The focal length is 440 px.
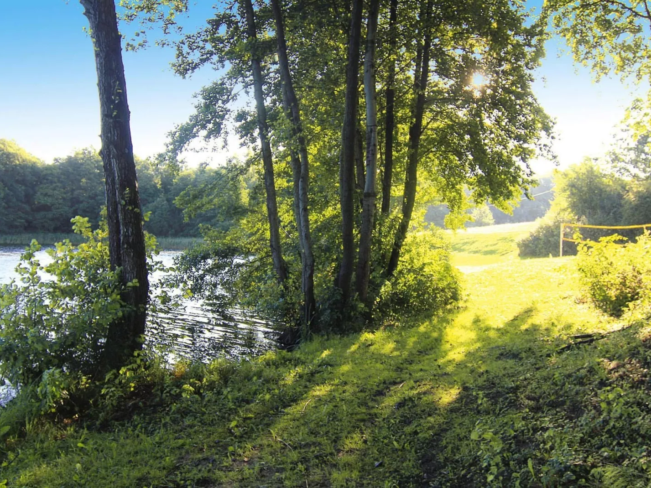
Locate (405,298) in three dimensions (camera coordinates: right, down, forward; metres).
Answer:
(2.03, 1.37, 10.97)

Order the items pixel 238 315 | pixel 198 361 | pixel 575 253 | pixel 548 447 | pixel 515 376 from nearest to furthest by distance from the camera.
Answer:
pixel 548 447 → pixel 515 376 → pixel 198 361 → pixel 238 315 → pixel 575 253

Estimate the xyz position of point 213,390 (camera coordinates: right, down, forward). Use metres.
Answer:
(-1.41, 1.86, 5.58)

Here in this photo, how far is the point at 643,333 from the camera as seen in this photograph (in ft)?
15.1

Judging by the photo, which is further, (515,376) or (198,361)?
(198,361)

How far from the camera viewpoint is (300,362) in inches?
274

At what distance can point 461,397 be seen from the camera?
4.78 metres

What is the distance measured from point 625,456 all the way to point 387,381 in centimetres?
325

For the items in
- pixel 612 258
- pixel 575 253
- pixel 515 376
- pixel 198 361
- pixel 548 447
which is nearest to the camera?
pixel 548 447

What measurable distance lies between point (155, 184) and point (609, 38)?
115ft

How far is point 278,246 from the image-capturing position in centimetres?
1162

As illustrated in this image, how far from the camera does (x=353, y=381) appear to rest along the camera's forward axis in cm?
581

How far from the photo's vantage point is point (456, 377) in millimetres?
5496

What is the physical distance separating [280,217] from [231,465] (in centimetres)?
1030

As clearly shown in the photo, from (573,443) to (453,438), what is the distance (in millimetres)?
1060

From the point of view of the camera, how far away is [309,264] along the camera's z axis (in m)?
9.35

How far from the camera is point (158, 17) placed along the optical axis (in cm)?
857

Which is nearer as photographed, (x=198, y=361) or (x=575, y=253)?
(x=198, y=361)

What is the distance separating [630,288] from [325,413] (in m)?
6.34

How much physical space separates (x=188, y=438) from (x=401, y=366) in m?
3.21

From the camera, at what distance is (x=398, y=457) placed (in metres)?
3.77

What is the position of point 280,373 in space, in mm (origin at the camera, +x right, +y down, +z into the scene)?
(-639, 1846, 6234)

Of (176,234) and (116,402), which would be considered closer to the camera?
(116,402)
